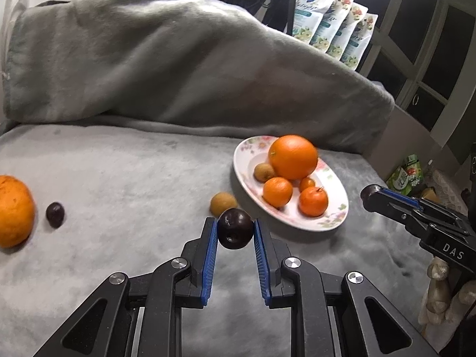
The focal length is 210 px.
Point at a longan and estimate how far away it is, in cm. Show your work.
Location: (221, 203)
Opposite edges: (209, 209), (234, 196)
Apparent size = sqrt((234 - 209)^2 + (209 - 196)^2) = 28 px
Physical size: about 3.0 cm
Distance = focal length * physical size / apparent size = 210 * 3.0 / 28 = 22.5 cm
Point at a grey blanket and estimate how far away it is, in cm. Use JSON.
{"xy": [122, 189], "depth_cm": 20.5}
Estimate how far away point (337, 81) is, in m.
0.337
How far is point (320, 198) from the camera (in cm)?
24.7
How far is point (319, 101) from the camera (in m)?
0.363
